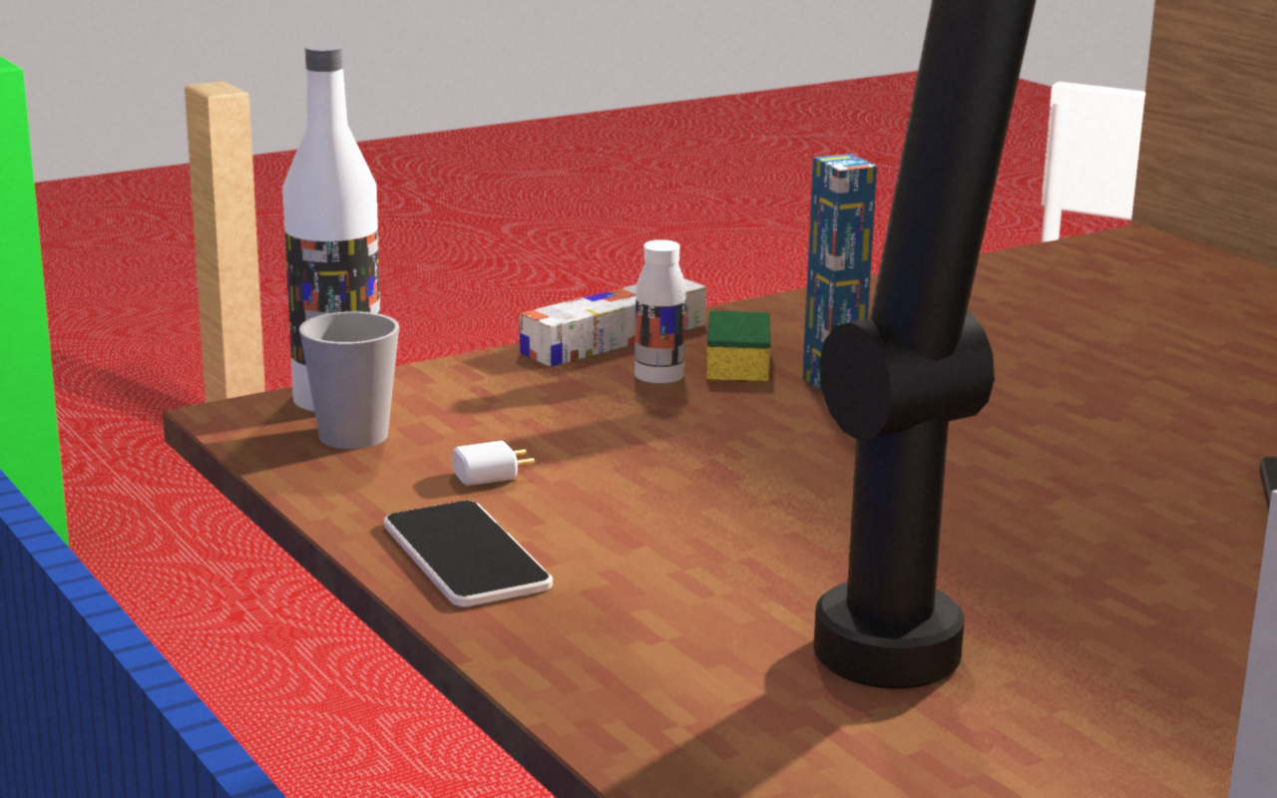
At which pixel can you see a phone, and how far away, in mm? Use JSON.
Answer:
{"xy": [467, 554], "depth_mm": 1397}

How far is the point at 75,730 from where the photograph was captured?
3.475ft

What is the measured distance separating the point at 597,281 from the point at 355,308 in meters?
3.431

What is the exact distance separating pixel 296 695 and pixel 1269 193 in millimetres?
1682

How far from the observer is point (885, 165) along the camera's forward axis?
6.243m

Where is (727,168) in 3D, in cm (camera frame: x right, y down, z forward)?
(27.8, -71.8, 617.6)

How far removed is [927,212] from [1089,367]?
2.356 ft

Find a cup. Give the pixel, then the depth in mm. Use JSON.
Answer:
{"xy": [351, 375], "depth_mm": 1565}

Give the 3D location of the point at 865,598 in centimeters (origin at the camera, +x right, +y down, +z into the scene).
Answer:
(14.2, 12.5, 124.7)

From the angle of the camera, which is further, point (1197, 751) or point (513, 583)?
point (513, 583)

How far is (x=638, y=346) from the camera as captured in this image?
1746 mm

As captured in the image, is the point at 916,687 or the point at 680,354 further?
the point at 680,354

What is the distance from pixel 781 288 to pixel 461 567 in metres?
3.710

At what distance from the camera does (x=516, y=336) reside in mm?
4658

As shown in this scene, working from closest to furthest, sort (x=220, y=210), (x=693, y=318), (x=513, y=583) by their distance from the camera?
1. (x=513, y=583)
2. (x=693, y=318)
3. (x=220, y=210)

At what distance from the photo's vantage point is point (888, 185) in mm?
6014

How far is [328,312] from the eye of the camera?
163.6 cm

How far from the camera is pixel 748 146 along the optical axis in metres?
6.449

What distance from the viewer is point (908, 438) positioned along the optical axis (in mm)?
1201
